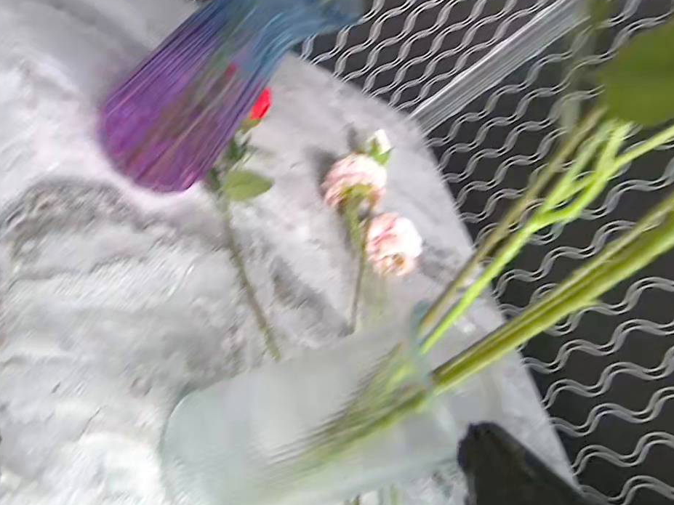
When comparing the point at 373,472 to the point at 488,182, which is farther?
the point at 488,182

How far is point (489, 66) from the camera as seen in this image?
93.4cm

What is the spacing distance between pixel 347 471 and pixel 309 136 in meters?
0.460

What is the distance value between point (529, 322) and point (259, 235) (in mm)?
296

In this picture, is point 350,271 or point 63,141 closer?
point 63,141

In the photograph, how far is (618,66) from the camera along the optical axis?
190 millimetres

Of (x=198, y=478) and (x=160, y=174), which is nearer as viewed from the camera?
(x=198, y=478)

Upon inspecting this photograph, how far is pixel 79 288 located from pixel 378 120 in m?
0.632

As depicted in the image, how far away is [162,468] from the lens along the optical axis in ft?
1.067

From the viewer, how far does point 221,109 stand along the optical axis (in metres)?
0.350

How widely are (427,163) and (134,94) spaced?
659 mm

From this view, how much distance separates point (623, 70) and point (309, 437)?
0.212 m

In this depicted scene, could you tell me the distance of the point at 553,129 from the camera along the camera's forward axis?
2.889 ft

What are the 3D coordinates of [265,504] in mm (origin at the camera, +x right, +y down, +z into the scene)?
(-45, 134, 302)

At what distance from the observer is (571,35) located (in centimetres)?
87.5

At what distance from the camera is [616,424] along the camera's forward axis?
787 millimetres

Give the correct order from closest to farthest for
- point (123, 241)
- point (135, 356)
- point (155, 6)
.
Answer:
point (135, 356) → point (123, 241) → point (155, 6)

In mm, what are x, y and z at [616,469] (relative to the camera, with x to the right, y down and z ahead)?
(352, 257, 784)

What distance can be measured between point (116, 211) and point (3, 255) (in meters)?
0.097

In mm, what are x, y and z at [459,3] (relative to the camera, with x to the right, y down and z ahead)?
(191, -379, 800)

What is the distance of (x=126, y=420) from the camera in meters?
0.318

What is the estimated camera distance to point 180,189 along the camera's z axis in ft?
1.346

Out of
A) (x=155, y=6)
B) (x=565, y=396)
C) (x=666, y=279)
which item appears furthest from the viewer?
(x=565, y=396)
